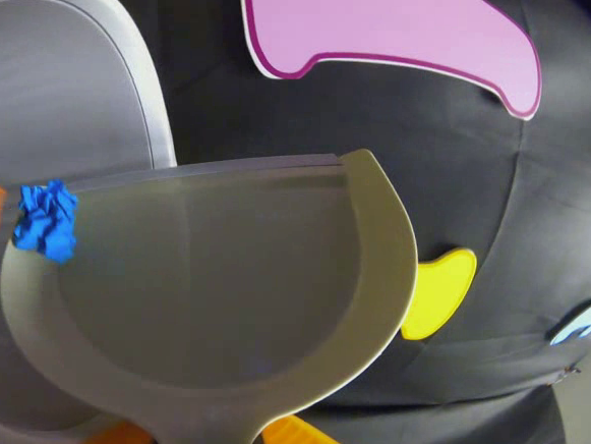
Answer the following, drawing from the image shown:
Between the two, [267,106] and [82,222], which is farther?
[267,106]

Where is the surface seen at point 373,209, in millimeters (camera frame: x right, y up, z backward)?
(43, 8, -175)

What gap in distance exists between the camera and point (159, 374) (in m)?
0.12

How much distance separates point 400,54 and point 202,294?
314 millimetres

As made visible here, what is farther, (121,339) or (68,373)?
(121,339)

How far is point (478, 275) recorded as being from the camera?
44.1 centimetres

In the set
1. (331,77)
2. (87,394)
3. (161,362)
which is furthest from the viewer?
(331,77)

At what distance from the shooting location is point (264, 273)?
158 mm

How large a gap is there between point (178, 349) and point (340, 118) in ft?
0.97

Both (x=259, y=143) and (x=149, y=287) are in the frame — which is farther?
(x=259, y=143)

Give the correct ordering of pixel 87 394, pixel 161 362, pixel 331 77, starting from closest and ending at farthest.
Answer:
pixel 87 394, pixel 161 362, pixel 331 77

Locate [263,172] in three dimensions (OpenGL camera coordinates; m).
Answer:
(-0.018, 0.033, -0.189)

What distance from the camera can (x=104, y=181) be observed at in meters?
0.18

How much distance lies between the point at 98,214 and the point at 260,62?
0.23 meters

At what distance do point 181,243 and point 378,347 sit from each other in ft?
0.37

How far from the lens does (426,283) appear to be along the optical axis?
0.44 metres

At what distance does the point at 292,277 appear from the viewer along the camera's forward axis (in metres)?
0.16

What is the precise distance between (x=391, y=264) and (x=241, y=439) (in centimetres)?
10.7

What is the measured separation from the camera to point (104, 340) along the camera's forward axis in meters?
0.13

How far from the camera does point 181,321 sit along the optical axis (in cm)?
14.0

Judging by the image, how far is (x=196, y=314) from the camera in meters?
0.14

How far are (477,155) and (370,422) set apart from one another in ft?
1.97

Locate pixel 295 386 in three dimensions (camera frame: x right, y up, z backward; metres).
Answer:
(0.004, -0.075, -0.118)
